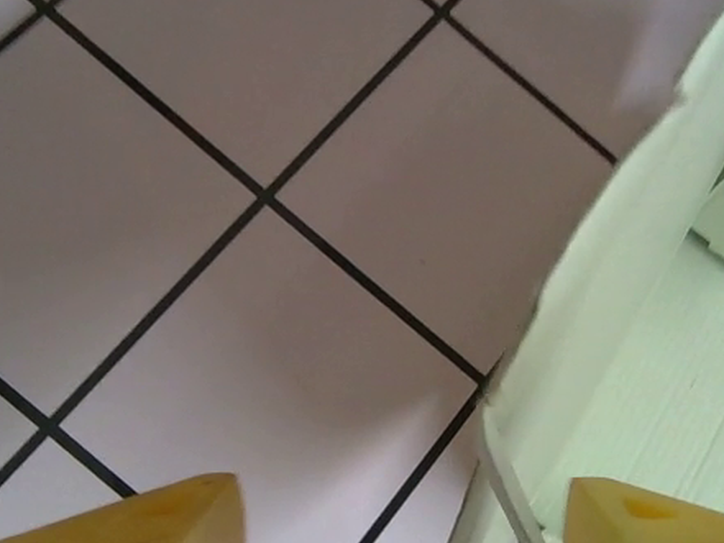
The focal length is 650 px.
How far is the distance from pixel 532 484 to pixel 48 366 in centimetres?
16.0

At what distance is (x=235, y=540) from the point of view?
0.09m

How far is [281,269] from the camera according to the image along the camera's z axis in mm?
222

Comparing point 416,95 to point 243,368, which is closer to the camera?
point 243,368

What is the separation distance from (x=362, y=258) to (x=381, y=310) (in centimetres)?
1.9

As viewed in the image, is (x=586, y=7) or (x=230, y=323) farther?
(x=586, y=7)

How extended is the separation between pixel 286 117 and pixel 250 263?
5.4 cm

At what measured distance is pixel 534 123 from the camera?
24.4 cm

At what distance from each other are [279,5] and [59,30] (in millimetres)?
76

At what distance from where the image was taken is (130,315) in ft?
0.70

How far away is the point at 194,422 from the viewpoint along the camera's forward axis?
21.0 centimetres

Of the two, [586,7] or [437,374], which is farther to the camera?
[586,7]

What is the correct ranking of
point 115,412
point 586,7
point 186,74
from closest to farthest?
point 115,412 → point 186,74 → point 586,7

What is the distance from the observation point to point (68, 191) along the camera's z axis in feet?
0.71

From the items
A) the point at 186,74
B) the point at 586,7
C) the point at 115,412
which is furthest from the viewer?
the point at 586,7

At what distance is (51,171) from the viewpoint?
218 mm

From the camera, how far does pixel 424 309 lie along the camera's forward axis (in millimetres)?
226

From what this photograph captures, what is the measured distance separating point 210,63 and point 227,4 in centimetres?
2.4

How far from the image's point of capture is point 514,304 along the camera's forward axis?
23.0 cm

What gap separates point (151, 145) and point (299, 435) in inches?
4.32

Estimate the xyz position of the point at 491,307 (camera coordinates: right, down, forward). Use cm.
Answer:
(4.6, 1.3, 22.9)

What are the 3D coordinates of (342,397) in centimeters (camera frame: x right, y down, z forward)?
(-0.6, 4.2, 21.7)

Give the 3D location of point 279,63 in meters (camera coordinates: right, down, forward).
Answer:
(-0.029, -0.075, 0.235)
